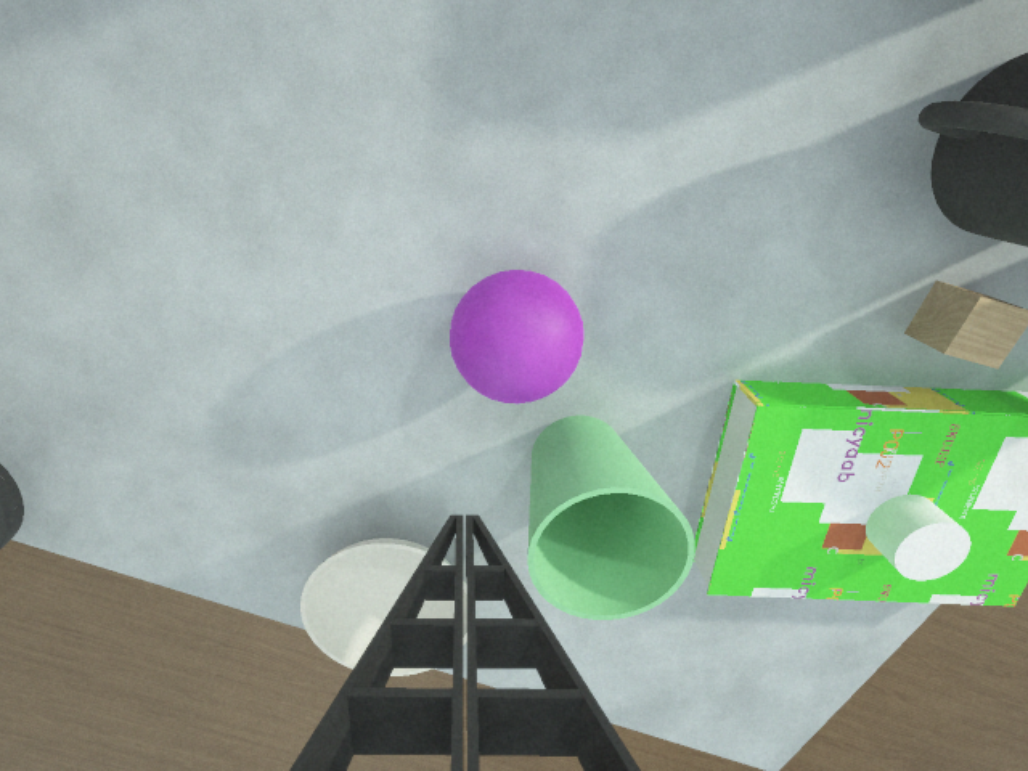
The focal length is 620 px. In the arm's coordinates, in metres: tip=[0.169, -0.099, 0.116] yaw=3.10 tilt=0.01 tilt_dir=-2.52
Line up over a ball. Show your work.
Ball: pixel (516, 336)
Where the gripper would land: (462, 356)
Offset right in the image ≈ 0.024 m
Offset up in the image ≈ 0.014 m
Image right, in the arm's axes = (cos(yaw), sin(yaw)) = (cos(3.10), sin(3.10)) = (-0.999, 0.042)
Image up, in the arm's axes = (-sin(yaw), cos(yaw)) = (-0.042, -0.999)
Move = offset right * image right + offset up * image up = 0.024 * (-0.999, 0.042) + 0.014 * (-0.042, -0.999) = (-0.025, -0.013) m
New position = tip + move = (0.169, -0.099) + (-0.025, -0.013) = (0.144, -0.112) m
Distance to move = sqrt((-0.025)^2 + (-0.013)^2) = 0.028 m
Already lined up (within 0.02 m)? 0.028 >= 0.02, so no
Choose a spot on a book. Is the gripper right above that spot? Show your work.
Book: pixel (871, 453)
Where the gripper would land: (462, 356)
Offset right in the image ≈ 0.222 m
Offset up in the image ≈ -0.067 m
Image right, in the arm's axes = (cos(yaw), sin(yaw)) = (cos(3.10), sin(3.10)) = (-0.999, 0.042)
Image up, in the arm's axes = (-sin(yaw), cos(yaw)) = (-0.042, -0.999)
Move = offset right * image right + offset up * image up = 0.222 * (-0.999, 0.042) + (-0.067) * (-0.042, -0.999) = (-0.219, 0.076) m
New position = tip + move = (0.169, -0.099) + (-0.219, 0.076) = (-0.050, -0.023) m
Distance to move = sqrt((-0.219)^2 + 0.076^2) = 0.232 m
Lined up (within 0.02 m)? 0.232 >= 0.02, so no
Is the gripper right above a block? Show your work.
Block: pixel (969, 325)
Where the gripper would land: (462, 356)
Offset right in the image ≈ 0.252 m
Offset up in the image ≈ 0.005 m
Image right, in the arm's axes = (cos(yaw), sin(yaw)) = (cos(3.10), sin(3.10)) = (-0.999, 0.042)
Image up, in the arm's axes = (-sin(yaw), cos(yaw)) = (-0.042, -0.999)
Move = offset right * image right + offset up * image up = 0.252 * (-0.999, 0.042) + 0.005 * (-0.042, -0.999) = (-0.252, 0.006) m
New position = tip + move = (0.169, -0.099) + (-0.252, 0.006) = (-0.083, -0.093) m
Distance to move = sqrt((-0.252)^2 + 0.006^2) = 0.252 m
Lined up (within 0.02 m)? 0.252 >= 0.02, so no
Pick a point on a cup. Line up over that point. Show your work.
Cup: pixel (601, 534)
Where the gripper would land: (462, 356)
Offset right in the image ≈ 0.078 m
Offset up in the image ≈ -0.113 m
Image right, in the arm's axes = (cos(yaw), sin(yaw)) = (cos(3.10), sin(3.10)) = (-0.999, 0.042)
Image up, in the arm's axes = (-sin(yaw), cos(yaw)) = (-0.042, -0.999)
Move = offset right * image right + offset up * image up = 0.078 * (-0.999, 0.042) + (-0.113) * (-0.042, -0.999) = (-0.073, 0.116) m
New position = tip + move = (0.169, -0.099) + (-0.073, 0.116) = (0.096, 0.017) m
Distance to move = sqrt((-0.073)^2 + 0.116^2) = 0.137 m
Already lined up (within 0.02 m)? 0.137 >= 0.02, so no
